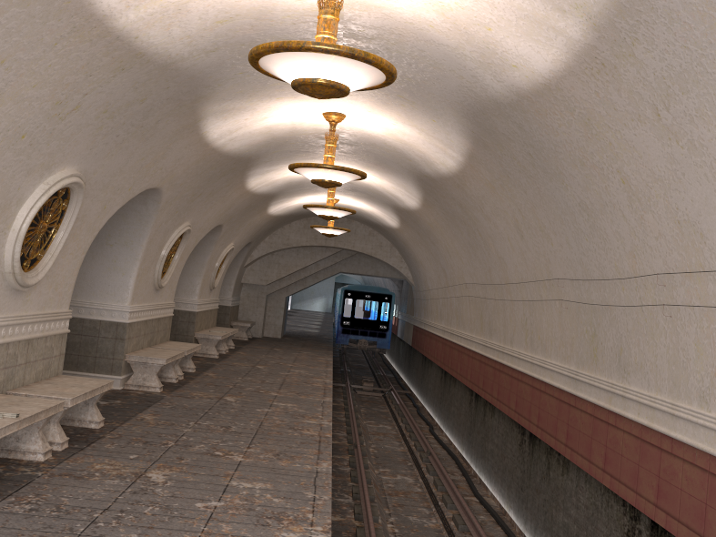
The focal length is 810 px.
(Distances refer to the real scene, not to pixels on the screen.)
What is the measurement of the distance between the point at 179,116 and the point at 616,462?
5.55m

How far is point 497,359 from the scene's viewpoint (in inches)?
486

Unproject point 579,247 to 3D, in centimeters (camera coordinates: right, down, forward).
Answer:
(216, -21, 785)

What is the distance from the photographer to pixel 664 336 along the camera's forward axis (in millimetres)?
6219

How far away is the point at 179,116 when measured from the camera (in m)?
8.63

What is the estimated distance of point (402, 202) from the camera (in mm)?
16077

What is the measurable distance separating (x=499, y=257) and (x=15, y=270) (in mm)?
6639

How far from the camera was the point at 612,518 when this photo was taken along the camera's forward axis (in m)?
7.36

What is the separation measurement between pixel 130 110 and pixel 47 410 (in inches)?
110

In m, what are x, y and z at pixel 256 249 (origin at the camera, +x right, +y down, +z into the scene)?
(-3.09, -0.57, 24.52)

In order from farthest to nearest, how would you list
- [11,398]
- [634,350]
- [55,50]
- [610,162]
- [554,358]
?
[554,358] → [11,398] → [634,350] → [610,162] → [55,50]

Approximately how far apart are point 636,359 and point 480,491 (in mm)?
6240

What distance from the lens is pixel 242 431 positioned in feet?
31.6

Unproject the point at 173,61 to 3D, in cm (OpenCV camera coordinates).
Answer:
(-161, -181, 699)

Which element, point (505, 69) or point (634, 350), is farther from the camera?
point (634, 350)

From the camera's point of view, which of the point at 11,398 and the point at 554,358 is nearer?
the point at 11,398

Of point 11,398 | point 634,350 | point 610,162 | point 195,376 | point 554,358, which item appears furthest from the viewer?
point 195,376

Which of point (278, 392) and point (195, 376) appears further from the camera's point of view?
point (195, 376)

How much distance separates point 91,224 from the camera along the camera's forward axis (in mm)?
9017

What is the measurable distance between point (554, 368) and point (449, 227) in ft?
17.0

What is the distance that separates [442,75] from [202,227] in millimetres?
8490

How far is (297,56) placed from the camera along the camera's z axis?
5055mm

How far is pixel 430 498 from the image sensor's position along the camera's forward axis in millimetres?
12154
